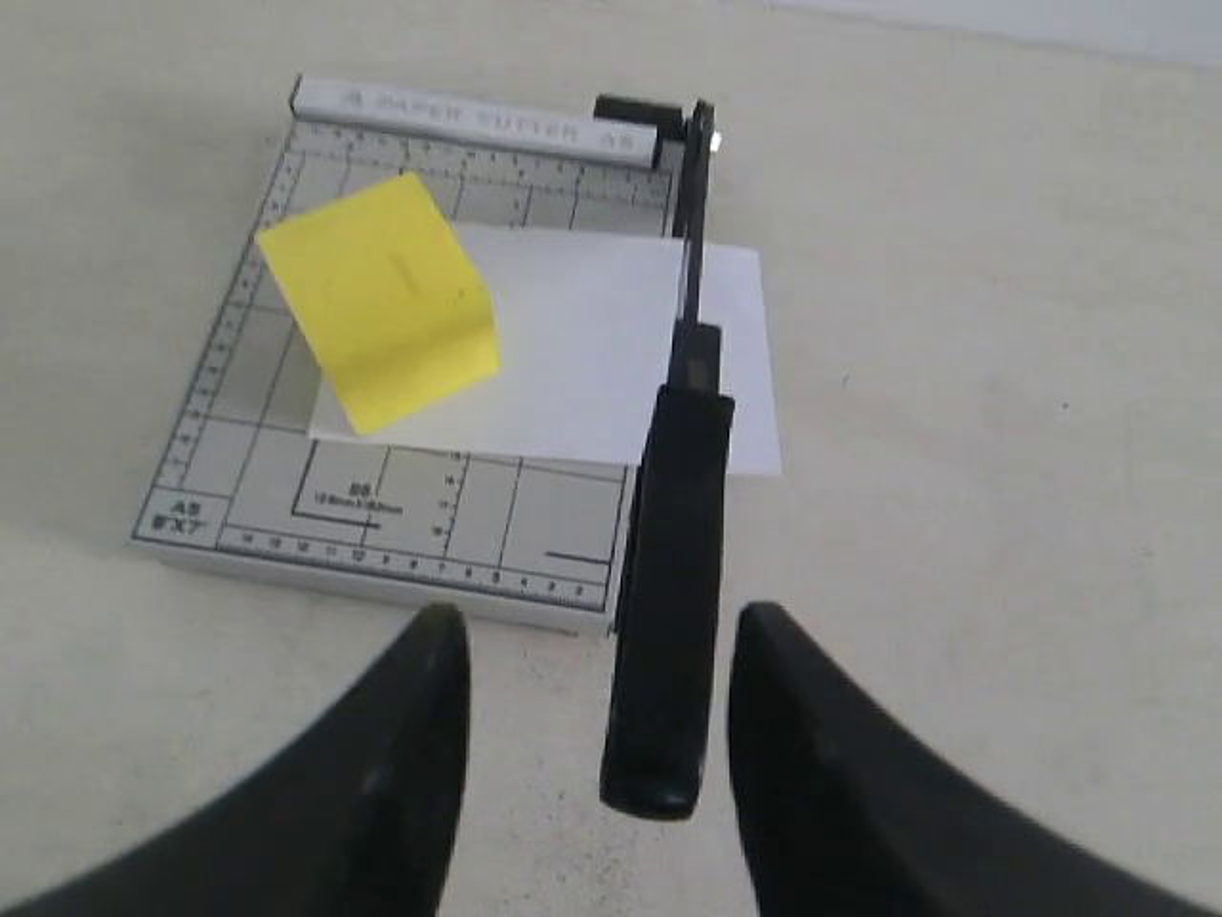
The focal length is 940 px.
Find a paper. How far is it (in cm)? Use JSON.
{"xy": [384, 291], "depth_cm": 31.9}
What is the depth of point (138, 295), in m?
0.429
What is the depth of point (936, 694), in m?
0.359
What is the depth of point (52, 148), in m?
0.464
